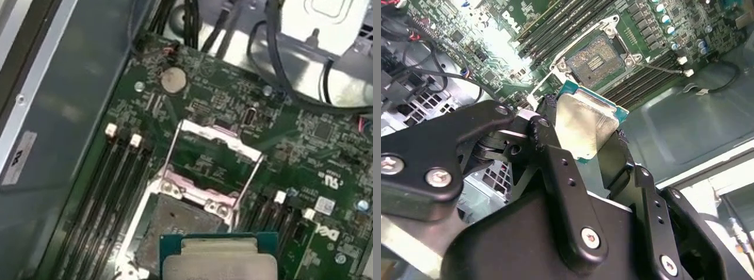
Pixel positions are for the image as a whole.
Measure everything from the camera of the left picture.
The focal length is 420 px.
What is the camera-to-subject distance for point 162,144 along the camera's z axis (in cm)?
33.2

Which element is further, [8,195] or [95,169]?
[95,169]

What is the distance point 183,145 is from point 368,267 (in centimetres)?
16.5

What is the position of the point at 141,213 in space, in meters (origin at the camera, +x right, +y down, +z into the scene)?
(-0.034, 0.056, 0.327)

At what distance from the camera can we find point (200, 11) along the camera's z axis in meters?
0.355

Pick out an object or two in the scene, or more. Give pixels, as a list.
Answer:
- cpu cover (217, 140)

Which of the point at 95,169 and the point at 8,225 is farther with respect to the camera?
the point at 95,169

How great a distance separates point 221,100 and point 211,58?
34 mm

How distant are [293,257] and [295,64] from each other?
0.154 meters

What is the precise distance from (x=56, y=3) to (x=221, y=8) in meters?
0.194

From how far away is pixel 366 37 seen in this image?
33.3cm

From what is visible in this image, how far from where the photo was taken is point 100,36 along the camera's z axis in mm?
263

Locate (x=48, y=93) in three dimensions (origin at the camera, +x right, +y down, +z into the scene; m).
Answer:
(-0.072, -0.025, 0.222)

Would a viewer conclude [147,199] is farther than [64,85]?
Yes

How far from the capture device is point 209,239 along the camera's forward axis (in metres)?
0.165

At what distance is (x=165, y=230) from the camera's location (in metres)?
0.325

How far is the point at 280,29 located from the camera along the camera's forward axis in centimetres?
25.3

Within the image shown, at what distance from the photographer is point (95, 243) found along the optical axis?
32.8 centimetres
